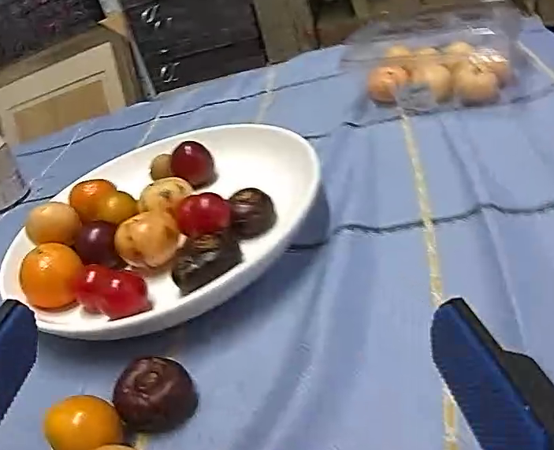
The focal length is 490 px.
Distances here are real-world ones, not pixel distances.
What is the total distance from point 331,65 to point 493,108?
26.3 cm

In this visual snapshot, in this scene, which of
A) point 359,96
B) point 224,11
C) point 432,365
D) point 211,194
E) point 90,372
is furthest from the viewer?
point 224,11

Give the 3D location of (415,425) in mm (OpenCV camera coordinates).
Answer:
(62, 89, 195)

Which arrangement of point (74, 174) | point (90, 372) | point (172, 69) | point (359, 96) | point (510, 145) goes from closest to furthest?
point (90, 372)
point (510, 145)
point (359, 96)
point (74, 174)
point (172, 69)

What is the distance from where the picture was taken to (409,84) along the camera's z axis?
0.427m

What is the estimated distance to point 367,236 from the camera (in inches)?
12.25

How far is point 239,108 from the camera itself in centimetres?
57.9

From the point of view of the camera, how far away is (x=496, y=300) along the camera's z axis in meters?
0.235

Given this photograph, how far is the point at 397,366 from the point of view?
0.736ft

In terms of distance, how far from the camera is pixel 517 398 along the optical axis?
0.246 ft

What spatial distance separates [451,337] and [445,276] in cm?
17.0

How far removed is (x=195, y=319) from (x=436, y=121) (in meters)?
0.270

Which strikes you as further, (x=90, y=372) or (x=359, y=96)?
(x=359, y=96)

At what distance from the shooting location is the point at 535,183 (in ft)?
0.975

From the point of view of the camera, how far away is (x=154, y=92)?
1.521 meters

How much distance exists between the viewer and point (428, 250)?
0.929 feet

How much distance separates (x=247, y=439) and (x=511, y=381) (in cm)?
16.2

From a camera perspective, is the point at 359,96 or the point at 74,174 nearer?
the point at 359,96

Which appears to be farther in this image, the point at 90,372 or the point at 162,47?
the point at 162,47

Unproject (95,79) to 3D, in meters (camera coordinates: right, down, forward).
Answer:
(-0.560, -0.444, 1.378)

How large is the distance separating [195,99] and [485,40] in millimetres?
412

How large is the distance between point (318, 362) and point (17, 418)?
18.6 cm

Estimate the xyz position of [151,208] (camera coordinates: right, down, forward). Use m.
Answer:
(-0.091, -0.011, 0.345)
